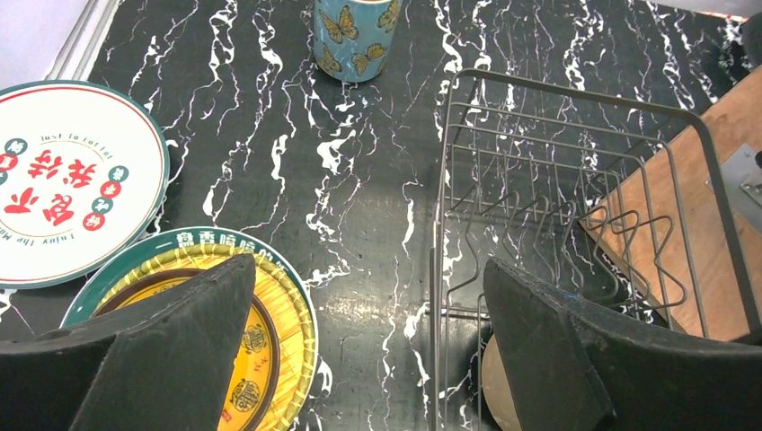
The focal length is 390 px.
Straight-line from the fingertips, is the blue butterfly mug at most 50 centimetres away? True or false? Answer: true
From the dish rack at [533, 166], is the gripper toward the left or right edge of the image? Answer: left
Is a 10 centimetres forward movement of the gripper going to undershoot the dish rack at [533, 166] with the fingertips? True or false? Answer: true
